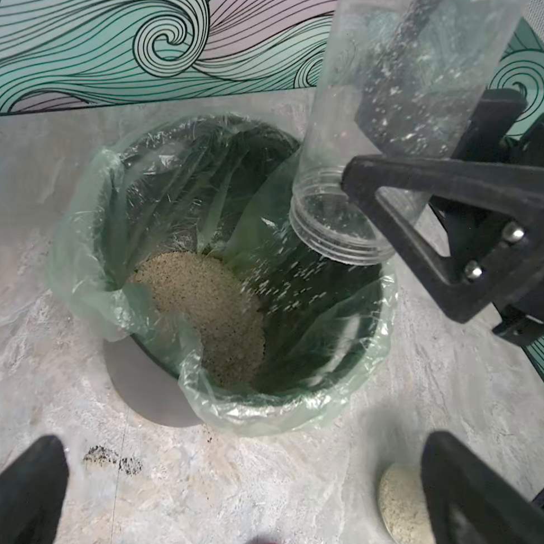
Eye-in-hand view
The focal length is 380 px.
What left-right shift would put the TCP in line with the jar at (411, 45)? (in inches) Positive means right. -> 2.3
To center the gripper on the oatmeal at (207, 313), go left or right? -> left
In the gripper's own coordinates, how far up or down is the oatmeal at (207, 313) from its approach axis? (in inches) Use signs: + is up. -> -7.1
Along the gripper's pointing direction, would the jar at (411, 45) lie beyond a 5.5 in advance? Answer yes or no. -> No.
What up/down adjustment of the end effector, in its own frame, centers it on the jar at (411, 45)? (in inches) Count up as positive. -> 3.3
